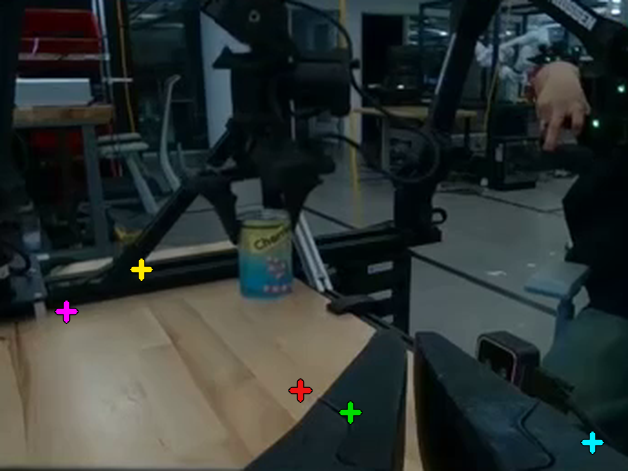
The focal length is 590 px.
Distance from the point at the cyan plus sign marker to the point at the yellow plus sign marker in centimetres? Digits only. 76.1
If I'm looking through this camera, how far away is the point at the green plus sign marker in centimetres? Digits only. 7.1
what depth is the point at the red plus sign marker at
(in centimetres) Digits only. 50.3
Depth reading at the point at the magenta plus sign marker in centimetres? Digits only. 70.4
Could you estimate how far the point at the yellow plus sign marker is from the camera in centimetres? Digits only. 78.0
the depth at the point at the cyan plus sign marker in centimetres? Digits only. 6.3
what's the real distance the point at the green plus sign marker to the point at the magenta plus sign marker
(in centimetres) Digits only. 69.9
